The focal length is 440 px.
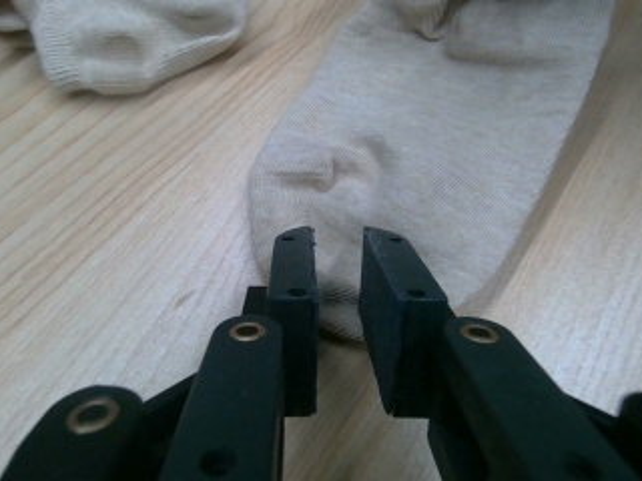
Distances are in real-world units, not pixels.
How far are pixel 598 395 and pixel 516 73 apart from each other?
9.7cm

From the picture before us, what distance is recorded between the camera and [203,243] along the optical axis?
0.400ft

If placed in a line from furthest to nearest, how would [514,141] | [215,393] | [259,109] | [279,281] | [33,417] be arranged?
[259,109]
[514,141]
[33,417]
[279,281]
[215,393]

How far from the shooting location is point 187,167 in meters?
0.13

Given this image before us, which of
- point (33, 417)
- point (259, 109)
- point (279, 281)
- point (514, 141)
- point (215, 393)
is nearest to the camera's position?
point (215, 393)

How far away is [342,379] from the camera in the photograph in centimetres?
10.2

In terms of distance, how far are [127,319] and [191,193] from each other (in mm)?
41

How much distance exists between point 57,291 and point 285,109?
0.09 meters

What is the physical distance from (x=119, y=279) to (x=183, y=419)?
76mm

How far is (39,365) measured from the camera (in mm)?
105

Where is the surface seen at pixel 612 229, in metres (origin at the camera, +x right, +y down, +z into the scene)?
(0.081, -0.003, 0.126)

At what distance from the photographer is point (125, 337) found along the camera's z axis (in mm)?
109

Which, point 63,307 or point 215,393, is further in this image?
point 63,307

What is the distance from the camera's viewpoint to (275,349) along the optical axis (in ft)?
0.21

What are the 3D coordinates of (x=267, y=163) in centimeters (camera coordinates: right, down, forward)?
(-1.5, -2.1, 12.0)

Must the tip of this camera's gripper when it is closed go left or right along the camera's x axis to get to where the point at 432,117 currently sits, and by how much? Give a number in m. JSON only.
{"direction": "right", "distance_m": 0.030}

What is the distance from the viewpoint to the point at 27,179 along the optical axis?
5.17 inches

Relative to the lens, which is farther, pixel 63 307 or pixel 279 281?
pixel 63 307

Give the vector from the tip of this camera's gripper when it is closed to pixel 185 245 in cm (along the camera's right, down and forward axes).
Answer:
(-4.1, -0.6, 0.8)

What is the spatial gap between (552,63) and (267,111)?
92 mm

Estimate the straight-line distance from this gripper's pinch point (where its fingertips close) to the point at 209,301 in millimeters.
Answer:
33

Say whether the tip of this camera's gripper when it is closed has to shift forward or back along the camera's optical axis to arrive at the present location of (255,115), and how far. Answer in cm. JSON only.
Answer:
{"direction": "forward", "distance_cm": 3.0}

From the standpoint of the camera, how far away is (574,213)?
0.421 ft

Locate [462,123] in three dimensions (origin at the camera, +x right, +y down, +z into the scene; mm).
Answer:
(41, -34, 129)

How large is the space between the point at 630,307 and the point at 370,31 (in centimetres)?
12.1

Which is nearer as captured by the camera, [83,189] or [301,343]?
[301,343]

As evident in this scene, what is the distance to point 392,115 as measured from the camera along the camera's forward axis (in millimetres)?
131
